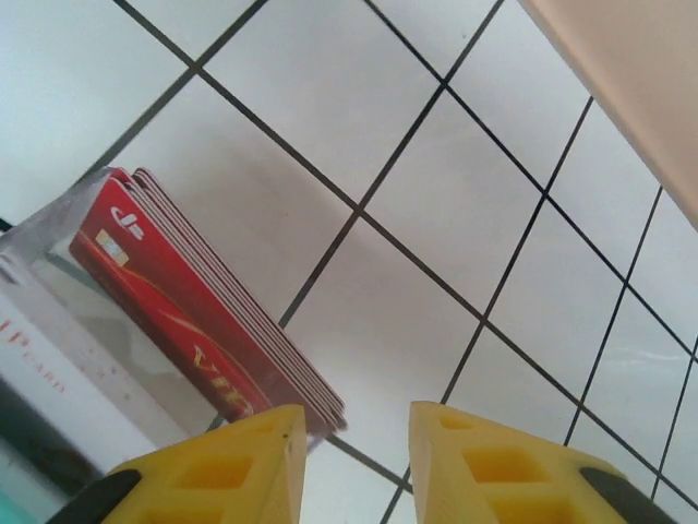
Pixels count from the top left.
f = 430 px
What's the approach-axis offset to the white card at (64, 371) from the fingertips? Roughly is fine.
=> 0.02 m from the fingertips.
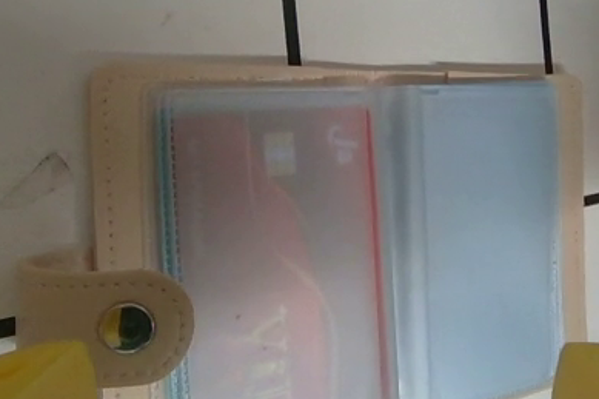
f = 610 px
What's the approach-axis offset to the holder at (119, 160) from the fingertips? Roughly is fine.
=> 0.05 m from the fingertips.
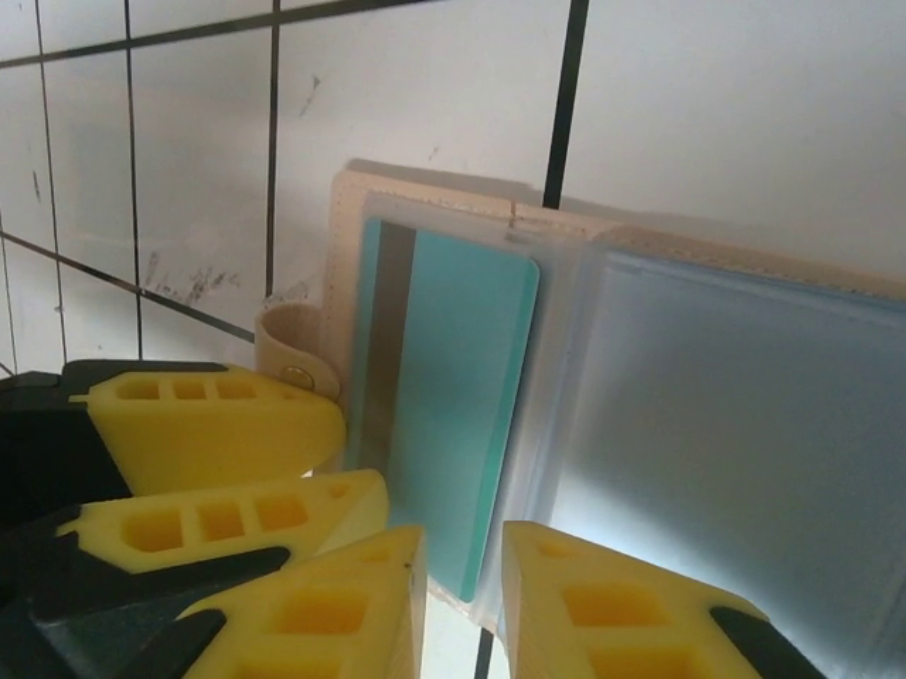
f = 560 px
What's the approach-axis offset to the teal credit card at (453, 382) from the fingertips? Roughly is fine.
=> 0.05 m from the fingertips.
